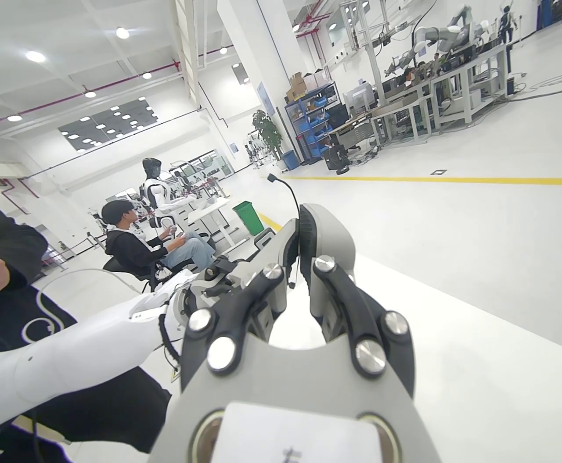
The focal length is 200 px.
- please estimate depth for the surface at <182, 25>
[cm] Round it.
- 401 cm from the camera.
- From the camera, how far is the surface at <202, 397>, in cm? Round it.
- Maybe 5 cm.
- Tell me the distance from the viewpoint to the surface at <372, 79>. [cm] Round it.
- Depth: 413 cm.
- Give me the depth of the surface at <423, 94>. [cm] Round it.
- It's roughly 318 cm from the lens.
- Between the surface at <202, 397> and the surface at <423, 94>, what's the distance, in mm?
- They're about 4261 mm apart.
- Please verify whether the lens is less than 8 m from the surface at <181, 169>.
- Yes.
